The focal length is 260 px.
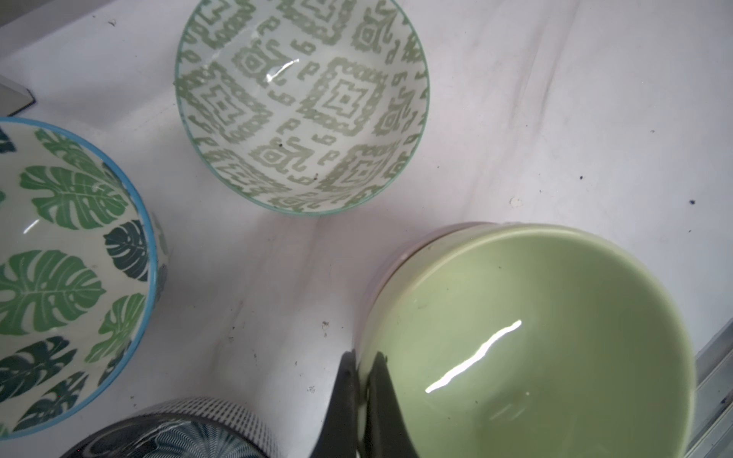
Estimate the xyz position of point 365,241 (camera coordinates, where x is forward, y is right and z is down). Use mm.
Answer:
(177, 2, 12)

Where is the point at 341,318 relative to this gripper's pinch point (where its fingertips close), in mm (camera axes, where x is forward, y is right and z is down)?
(78, -14, 9)

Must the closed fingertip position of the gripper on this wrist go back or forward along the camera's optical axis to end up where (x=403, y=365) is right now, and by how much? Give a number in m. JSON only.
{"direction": "forward", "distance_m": 0.028}

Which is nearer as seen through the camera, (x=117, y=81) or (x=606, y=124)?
(x=117, y=81)

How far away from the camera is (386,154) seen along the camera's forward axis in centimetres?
14.8

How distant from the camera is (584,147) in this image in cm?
20.1

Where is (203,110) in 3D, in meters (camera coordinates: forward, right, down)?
(0.124, -0.077, -0.051)

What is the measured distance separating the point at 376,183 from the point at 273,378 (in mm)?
135

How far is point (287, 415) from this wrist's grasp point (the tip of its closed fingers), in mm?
107

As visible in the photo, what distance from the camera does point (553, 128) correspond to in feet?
0.654

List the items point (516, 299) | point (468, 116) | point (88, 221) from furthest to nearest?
point (468, 116) > point (88, 221) > point (516, 299)

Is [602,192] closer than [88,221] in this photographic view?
No

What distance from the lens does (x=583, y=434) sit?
10.8 centimetres

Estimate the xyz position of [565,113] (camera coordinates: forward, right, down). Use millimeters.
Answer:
(201, 160, -80)

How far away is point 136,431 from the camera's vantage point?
0.115 meters

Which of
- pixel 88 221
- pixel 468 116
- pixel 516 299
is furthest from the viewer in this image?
pixel 468 116

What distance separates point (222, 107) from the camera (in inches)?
5.42

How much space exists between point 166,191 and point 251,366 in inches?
4.65

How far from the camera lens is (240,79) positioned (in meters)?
0.147

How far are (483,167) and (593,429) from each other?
14.6cm

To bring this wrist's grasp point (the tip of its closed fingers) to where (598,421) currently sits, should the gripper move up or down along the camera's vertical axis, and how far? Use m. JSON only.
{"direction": "down", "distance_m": 0.025}

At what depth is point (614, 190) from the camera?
0.663 ft

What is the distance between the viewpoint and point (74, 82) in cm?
16.2

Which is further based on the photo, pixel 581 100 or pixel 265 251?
pixel 581 100

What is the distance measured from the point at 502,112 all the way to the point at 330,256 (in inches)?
6.45

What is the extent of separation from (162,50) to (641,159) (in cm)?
36.4

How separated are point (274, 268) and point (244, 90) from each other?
103 millimetres
